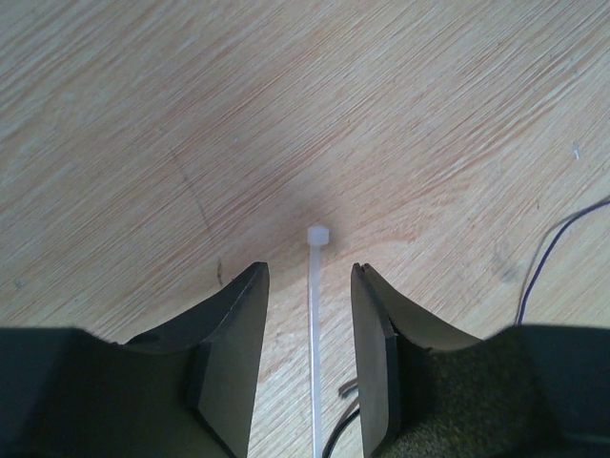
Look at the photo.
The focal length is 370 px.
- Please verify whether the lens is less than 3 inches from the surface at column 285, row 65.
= No.
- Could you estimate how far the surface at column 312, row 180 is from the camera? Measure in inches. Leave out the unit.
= 6.0
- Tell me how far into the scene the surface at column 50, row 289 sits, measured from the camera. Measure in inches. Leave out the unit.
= 5.2
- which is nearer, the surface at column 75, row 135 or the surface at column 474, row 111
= surface at column 75, row 135
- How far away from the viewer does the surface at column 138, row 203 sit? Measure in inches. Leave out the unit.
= 5.3
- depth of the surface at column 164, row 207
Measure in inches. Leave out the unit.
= 5.4
